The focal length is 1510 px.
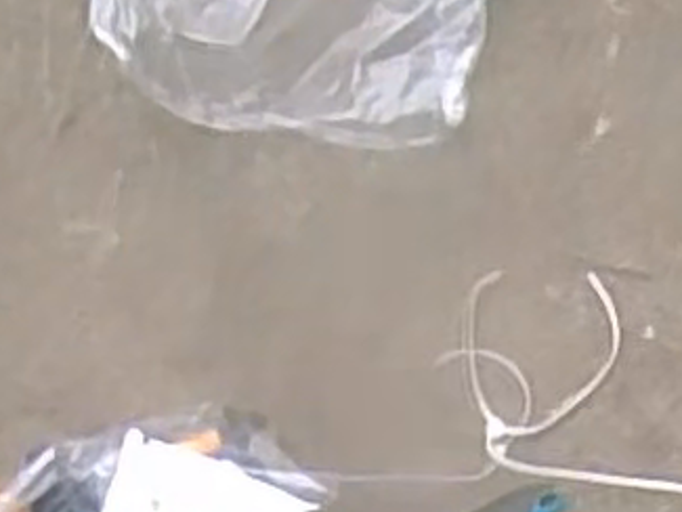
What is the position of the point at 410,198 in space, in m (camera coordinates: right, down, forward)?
(0.042, -0.035, 0.925)

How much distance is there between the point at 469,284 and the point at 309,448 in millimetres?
141

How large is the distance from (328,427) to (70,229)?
0.202 metres

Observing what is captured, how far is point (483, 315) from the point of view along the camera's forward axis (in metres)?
0.886

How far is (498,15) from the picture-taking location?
3.253ft

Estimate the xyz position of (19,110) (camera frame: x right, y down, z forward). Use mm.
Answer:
(-202, -92, 955)

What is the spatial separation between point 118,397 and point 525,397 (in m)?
0.233

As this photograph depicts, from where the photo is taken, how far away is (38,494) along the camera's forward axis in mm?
743

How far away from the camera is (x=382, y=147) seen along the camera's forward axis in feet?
3.063

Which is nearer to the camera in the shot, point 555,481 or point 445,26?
point 555,481

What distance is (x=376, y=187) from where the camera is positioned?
927 millimetres

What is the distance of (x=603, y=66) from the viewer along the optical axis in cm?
96.8

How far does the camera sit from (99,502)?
737mm

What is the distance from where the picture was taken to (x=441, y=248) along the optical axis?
0.911 meters

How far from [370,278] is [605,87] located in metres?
0.201

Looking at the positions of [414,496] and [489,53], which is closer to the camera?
[414,496]

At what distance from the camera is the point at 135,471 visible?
723 mm

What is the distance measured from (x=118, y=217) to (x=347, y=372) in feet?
0.562

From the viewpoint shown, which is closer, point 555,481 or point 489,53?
point 555,481

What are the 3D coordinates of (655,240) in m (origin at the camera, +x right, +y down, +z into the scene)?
(0.189, -0.009, 0.904)

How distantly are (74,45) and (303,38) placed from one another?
5.99 inches
